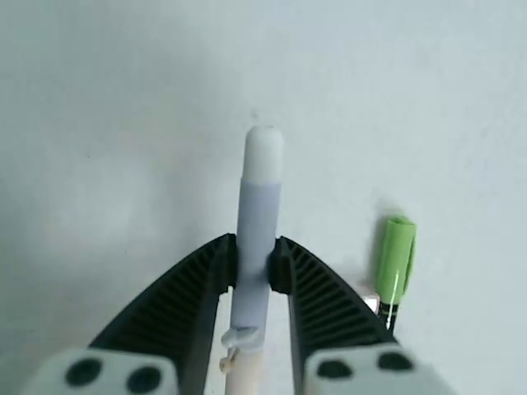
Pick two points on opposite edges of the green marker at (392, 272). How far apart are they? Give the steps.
True size ≈ 1.5 cm
Edges: (378, 270), (408, 276)
Size in pixels = sqrt((408 - 378)^2 + (276 - 270)^2) = 31 px
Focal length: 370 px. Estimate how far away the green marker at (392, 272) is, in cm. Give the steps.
Depth = focal length * true size / size in pixels = 370 * 1.5 / 31 = 17.9 cm
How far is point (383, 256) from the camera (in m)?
0.187
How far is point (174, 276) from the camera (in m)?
0.111
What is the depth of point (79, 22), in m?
0.169
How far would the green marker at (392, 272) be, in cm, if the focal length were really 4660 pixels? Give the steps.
Depth = focal length * true size / size in pixels = 4660 * 1.5 / 31 = 225.5 cm
